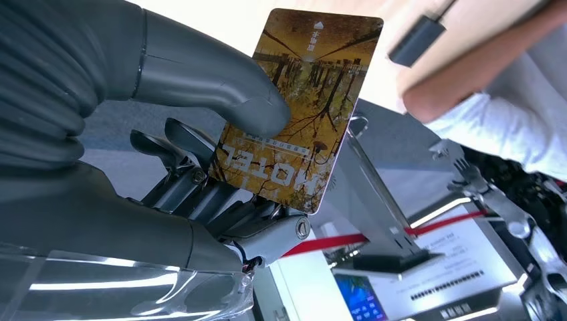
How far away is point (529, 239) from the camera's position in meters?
1.326

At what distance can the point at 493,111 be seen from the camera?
46.6 centimetres

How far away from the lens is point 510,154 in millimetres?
507

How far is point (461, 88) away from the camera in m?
0.451

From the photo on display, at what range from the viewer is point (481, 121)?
467 millimetres

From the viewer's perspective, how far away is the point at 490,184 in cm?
149.3

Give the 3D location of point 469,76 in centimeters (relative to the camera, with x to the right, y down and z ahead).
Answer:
(29.3, -13.7, 44.7)

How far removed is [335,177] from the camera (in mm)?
1360

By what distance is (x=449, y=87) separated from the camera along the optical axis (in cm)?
45.5

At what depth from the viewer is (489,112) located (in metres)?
0.464
